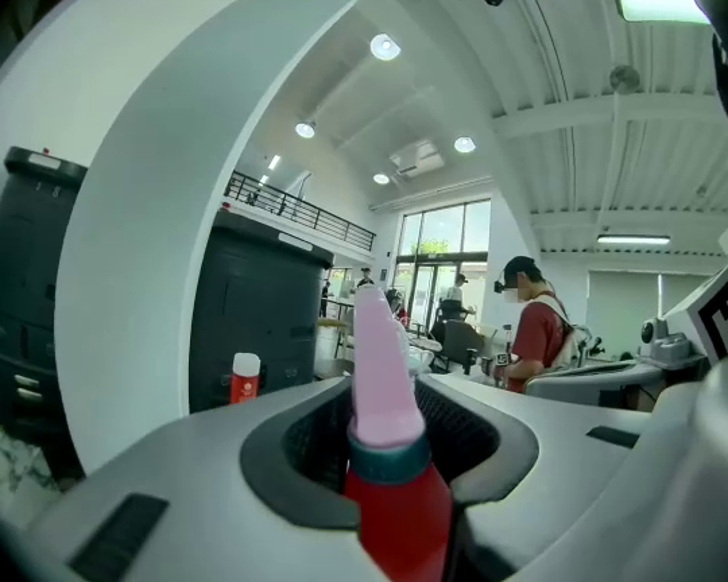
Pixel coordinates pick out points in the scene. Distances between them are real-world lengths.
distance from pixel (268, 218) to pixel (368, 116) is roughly 361 centimeters
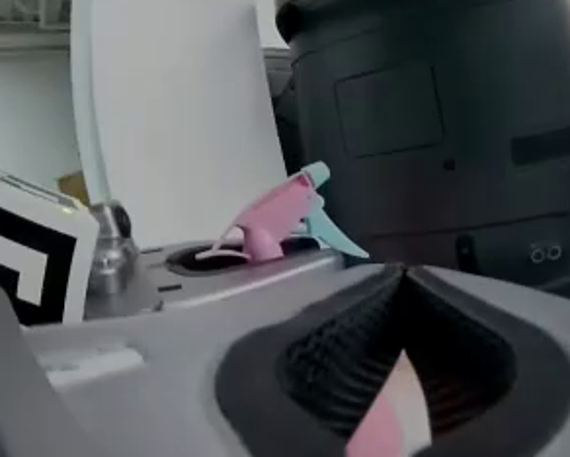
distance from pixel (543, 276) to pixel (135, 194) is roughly 54 centimeters
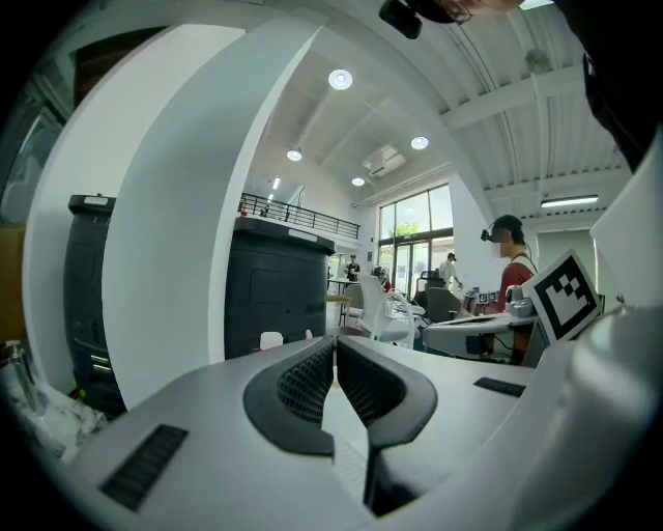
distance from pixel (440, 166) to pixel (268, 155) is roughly 565 centimeters
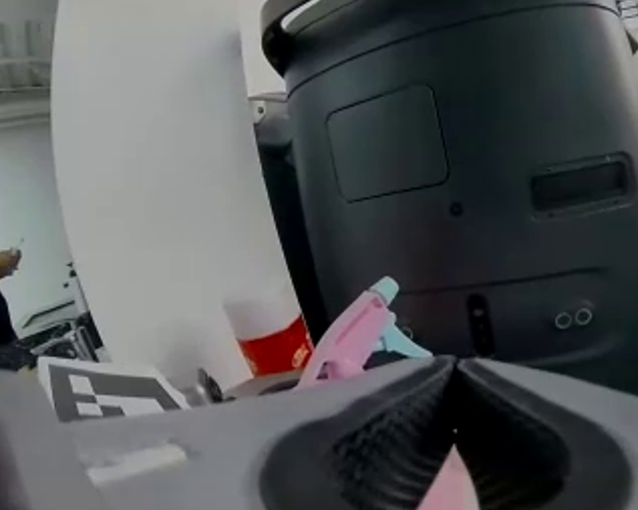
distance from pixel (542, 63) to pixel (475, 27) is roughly 9 centimeters
